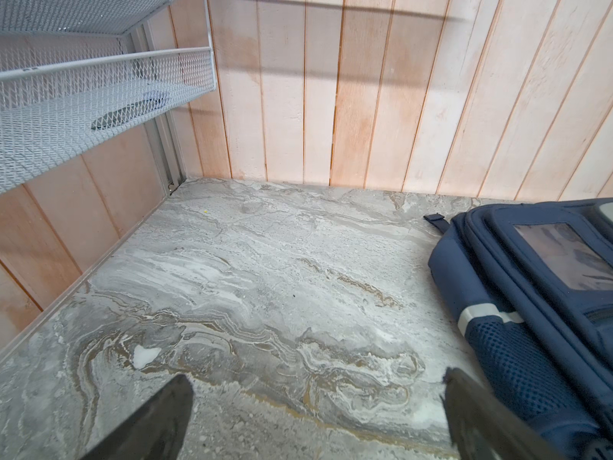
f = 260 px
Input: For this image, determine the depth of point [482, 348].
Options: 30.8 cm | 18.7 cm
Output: 18.7 cm
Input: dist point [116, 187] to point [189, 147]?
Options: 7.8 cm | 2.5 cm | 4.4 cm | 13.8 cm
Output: 13.8 cm
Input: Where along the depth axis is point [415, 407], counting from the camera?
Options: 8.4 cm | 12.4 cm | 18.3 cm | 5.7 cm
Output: 18.3 cm
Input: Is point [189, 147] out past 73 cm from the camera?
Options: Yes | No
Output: No
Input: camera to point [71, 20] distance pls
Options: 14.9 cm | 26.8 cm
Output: 26.8 cm
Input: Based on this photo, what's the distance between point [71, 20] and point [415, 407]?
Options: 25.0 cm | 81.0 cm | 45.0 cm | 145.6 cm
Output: 45.0 cm
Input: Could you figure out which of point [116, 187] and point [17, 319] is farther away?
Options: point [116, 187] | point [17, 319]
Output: point [116, 187]
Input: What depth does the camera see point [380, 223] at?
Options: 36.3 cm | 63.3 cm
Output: 36.3 cm
